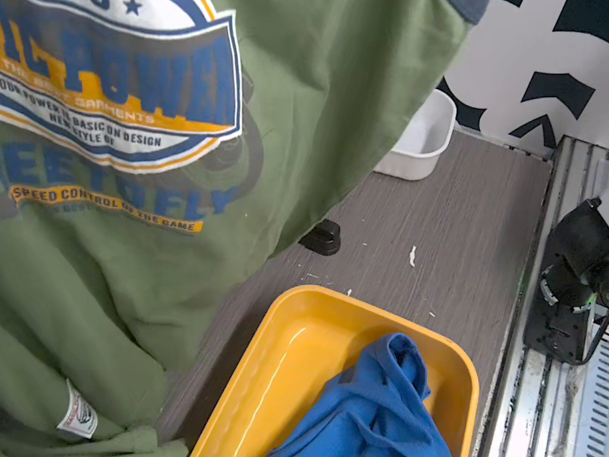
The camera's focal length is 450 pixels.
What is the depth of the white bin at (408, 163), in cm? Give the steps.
True size ~ 15.9 cm
Edges: (397, 177), (453, 102)
Apparent size = sqrt((453 - 397)**2 + (177 - 102)**2) = 94 px
Depth = focal length * true size / apparent size = 450 * 15.9 / 94 = 76.1 cm
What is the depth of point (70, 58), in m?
0.213
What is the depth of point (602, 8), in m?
0.637
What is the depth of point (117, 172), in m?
0.266
